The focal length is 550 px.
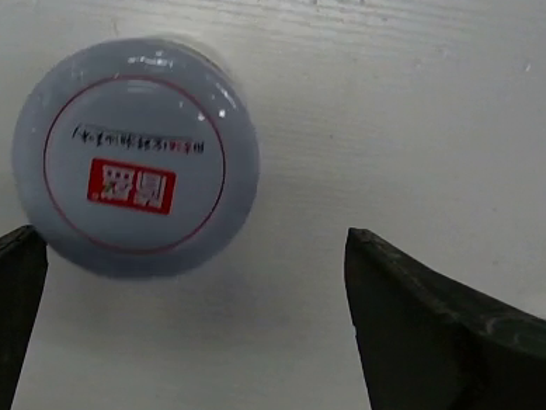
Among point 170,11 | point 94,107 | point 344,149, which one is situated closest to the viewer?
point 94,107

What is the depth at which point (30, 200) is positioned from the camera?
132 mm

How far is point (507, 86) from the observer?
235mm

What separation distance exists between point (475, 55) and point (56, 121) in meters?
0.174

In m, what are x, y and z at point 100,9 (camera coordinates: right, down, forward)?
(-0.068, -0.077, 0.207)

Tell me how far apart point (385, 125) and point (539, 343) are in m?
0.166

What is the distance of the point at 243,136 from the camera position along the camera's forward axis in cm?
13.3

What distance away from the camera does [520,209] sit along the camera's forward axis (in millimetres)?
252

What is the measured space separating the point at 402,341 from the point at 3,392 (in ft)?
0.282

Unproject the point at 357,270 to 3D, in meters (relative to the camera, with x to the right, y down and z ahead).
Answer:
(0.020, 0.016, 0.139)

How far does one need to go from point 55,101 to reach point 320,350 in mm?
181

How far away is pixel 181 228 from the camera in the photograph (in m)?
0.138

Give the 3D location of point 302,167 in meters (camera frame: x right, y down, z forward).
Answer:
(0.012, -0.016, 0.236)

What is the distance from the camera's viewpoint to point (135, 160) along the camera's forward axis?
0.429 feet

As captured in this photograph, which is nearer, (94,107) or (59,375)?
(94,107)

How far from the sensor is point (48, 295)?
24.0 centimetres

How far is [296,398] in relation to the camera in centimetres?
26.9

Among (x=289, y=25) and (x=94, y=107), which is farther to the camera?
(x=289, y=25)

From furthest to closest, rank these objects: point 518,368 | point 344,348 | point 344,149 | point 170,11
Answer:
point 344,348 → point 344,149 → point 170,11 → point 518,368

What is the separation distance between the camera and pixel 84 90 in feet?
0.408

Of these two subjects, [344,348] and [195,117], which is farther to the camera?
[344,348]

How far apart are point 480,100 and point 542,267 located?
83mm

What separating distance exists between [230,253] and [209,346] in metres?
0.047
